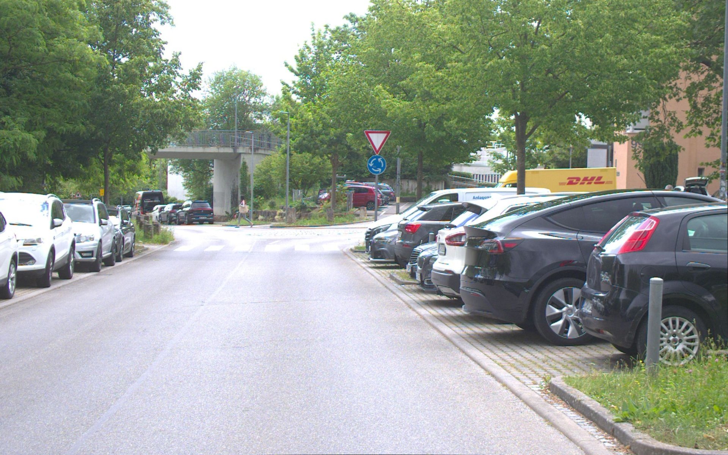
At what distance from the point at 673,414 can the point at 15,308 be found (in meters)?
13.2

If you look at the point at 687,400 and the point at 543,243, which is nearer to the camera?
the point at 687,400

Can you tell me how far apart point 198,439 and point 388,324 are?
26.4 feet

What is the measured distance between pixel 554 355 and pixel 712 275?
225 cm

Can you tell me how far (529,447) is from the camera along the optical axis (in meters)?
8.23

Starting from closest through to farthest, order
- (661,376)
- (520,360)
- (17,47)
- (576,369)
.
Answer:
(661,376) → (576,369) → (520,360) → (17,47)

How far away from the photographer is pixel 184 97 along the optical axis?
1523 inches

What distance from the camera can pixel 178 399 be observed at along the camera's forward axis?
33.9 feet

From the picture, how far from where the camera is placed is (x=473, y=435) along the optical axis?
28.8ft

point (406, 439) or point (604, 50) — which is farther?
point (604, 50)

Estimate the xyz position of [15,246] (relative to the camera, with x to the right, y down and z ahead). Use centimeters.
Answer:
(-534, 36, 2003)

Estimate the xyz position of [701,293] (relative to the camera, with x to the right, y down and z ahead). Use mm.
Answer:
(2884, 595, 11028)

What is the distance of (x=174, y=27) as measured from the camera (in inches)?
1781

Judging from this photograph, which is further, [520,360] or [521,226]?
[521,226]

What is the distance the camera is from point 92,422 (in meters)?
9.30

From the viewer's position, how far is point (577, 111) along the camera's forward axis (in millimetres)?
23855

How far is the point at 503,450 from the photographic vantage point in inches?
320

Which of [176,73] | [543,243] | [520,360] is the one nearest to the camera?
[520,360]

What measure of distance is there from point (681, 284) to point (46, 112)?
29695mm

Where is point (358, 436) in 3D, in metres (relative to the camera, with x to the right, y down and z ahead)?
(-0.02, 1.42, 8.69)

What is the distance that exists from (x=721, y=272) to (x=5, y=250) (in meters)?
11.7

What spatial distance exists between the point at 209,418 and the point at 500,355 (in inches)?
165

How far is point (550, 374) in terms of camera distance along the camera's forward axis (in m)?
11.5
